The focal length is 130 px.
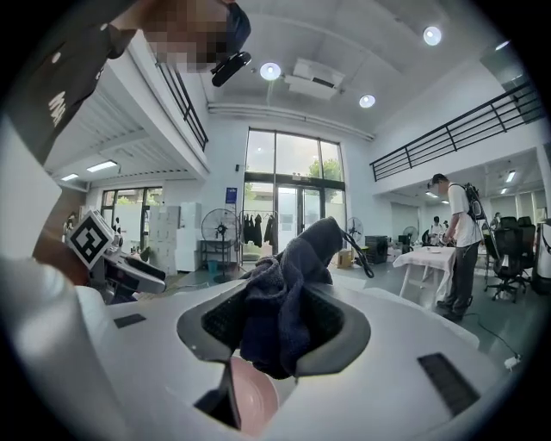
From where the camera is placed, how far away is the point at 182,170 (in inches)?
118.90

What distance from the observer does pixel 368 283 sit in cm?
200.1

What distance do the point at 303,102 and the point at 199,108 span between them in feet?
11.157

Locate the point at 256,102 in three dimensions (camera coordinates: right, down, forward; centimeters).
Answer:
(-60.0, -387.1, 348.8)

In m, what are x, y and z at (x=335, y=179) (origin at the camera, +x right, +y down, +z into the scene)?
(2.082, -1.325, 4.177)

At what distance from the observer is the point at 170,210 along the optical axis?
2.674 m

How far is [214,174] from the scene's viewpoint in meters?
3.304

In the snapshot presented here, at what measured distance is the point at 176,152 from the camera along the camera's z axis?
5.926 feet

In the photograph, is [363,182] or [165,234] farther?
[363,182]

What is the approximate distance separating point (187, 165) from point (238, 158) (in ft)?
5.090

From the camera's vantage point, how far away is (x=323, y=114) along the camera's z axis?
3822mm

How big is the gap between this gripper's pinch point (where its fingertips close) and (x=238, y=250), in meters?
2.985

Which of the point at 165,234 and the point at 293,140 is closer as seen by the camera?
the point at 165,234

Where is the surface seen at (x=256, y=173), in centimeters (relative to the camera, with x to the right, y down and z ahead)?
(-53.5, -132.1, 374.9)

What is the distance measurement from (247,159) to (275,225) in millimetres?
2152

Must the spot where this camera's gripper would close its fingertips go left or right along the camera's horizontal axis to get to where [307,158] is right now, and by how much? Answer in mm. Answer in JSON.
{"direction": "right", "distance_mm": 1104}

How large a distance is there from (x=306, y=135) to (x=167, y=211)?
4.885 m

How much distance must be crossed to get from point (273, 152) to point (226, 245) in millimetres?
3118

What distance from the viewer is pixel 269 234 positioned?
3383 mm

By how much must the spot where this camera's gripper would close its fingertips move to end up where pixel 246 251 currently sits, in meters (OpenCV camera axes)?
(-0.801, 0.918, 3.506)

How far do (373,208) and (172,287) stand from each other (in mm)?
6032

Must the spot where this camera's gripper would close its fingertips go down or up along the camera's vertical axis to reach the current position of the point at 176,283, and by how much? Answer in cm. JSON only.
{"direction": "down", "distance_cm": 116.2}

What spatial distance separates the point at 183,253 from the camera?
258.5 centimetres

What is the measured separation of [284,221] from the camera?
3.840 m
